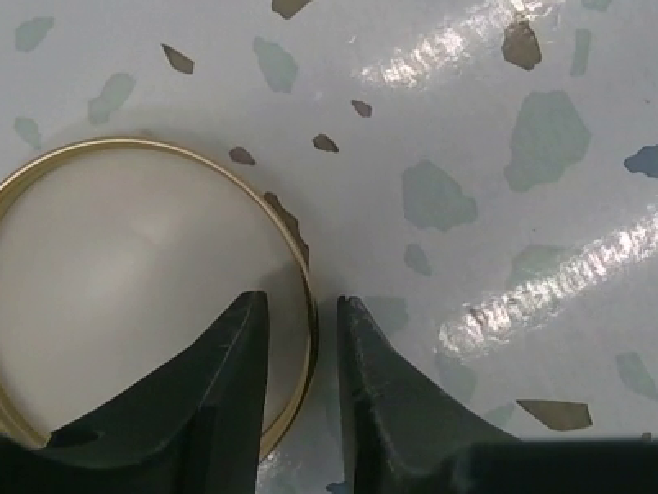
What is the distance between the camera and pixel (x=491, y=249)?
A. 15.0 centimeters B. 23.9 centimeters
A.
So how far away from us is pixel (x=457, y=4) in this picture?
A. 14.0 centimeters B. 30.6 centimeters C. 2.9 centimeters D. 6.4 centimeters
A.
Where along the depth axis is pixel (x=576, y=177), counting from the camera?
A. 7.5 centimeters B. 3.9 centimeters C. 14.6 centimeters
C.
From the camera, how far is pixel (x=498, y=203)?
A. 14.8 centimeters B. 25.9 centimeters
A.
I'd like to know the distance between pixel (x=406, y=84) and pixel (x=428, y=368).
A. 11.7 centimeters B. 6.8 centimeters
B.
